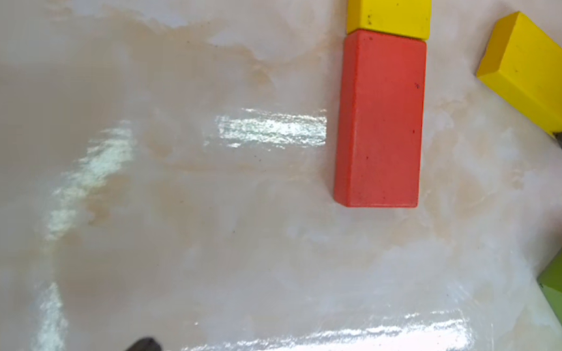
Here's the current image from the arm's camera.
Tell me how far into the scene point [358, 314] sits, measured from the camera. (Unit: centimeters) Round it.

17 cm.

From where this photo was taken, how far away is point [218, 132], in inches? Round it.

The depth is 6 in.

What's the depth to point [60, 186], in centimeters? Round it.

I'd say 15 cm.

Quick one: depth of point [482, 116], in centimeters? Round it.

18 cm from the camera.

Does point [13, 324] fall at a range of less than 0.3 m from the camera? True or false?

true

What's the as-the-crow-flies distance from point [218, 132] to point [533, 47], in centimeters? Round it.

13 cm

